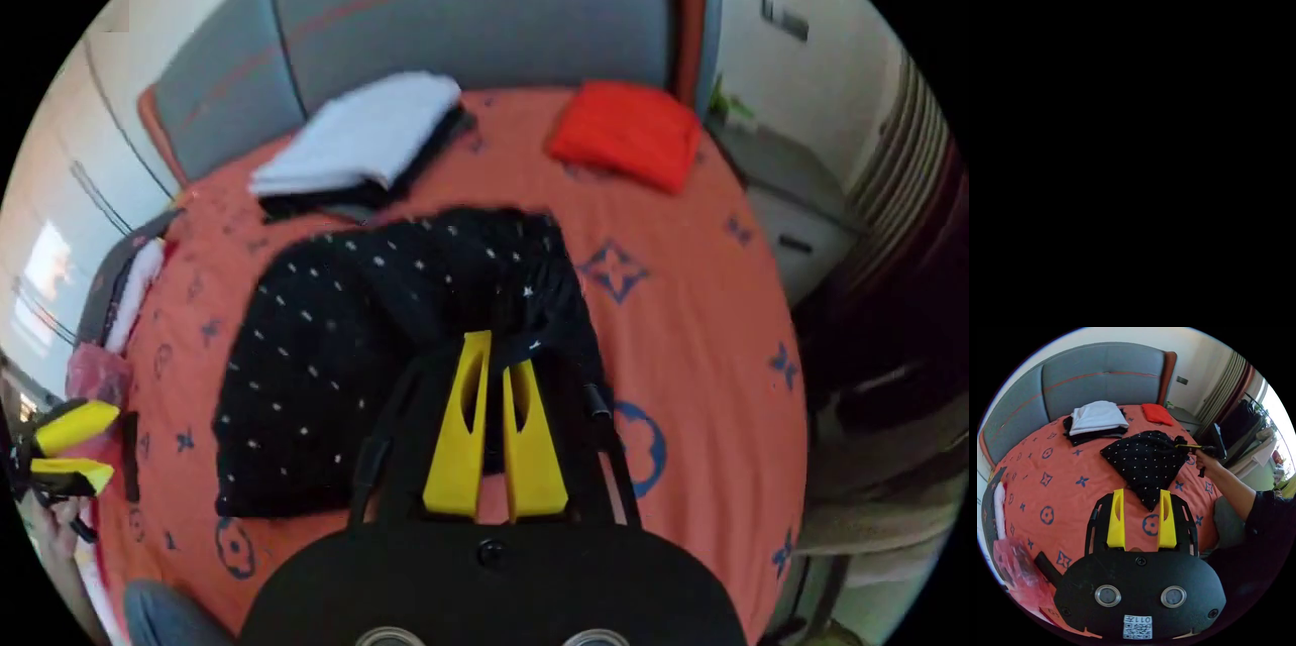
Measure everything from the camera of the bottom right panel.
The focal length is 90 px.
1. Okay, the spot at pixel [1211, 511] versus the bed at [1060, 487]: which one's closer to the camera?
The bed at [1060, 487]
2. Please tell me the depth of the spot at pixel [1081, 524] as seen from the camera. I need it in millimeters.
About 234mm
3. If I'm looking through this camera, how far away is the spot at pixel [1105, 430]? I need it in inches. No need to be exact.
About 14in
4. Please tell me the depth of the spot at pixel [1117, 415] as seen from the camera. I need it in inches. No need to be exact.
About 15in
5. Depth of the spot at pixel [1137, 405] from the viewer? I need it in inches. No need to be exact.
About 21in
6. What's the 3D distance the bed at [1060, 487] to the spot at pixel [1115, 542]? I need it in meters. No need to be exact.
About 0.32m
